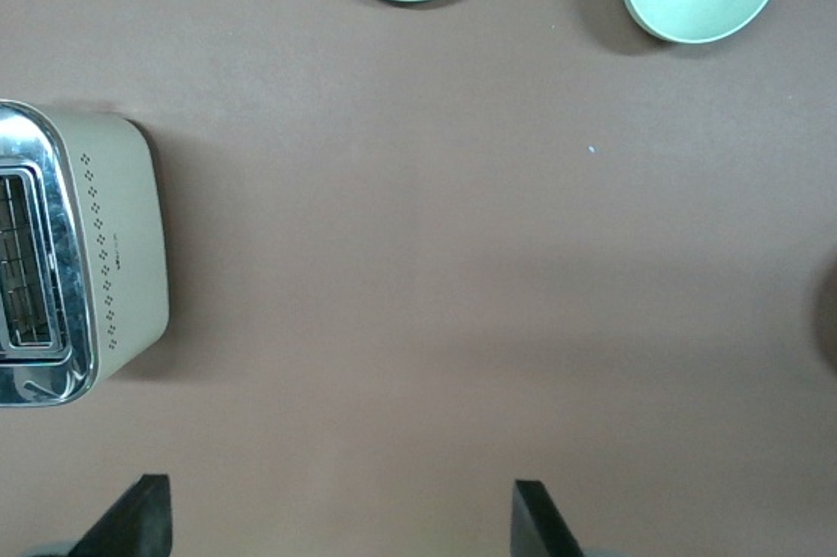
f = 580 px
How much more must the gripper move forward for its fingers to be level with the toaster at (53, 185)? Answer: 28.6 cm
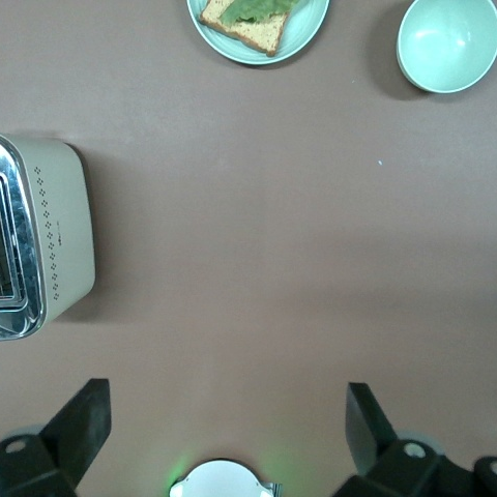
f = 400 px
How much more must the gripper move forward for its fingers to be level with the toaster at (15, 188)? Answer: 29.3 cm
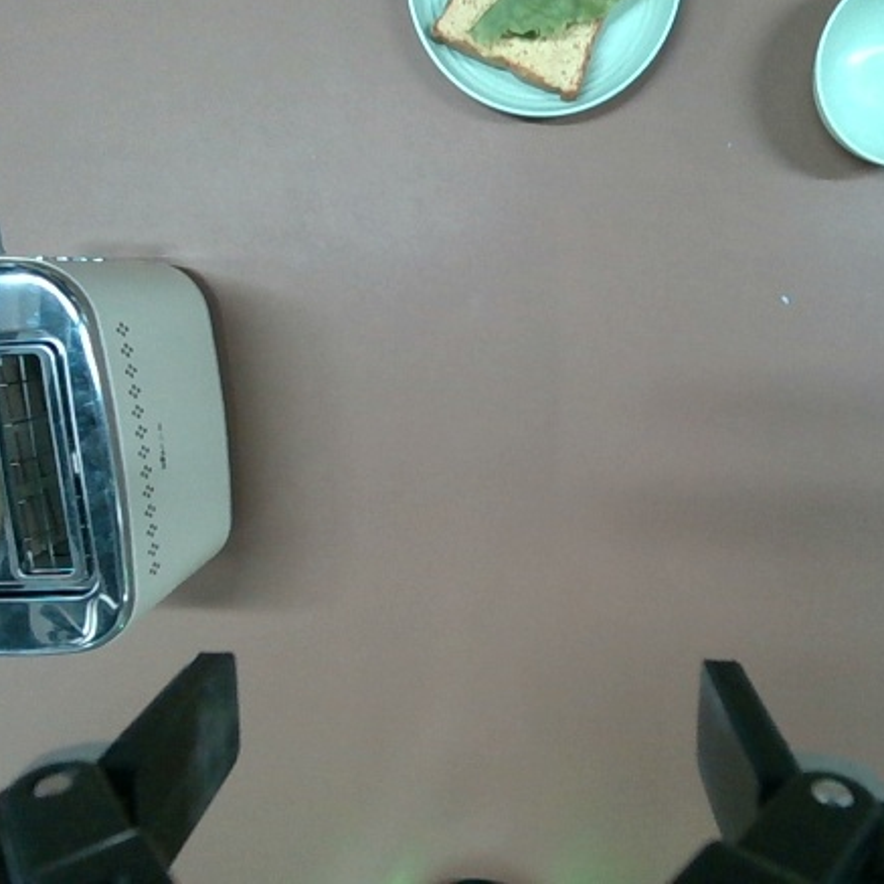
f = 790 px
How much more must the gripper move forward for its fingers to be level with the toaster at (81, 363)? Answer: 30.1 cm
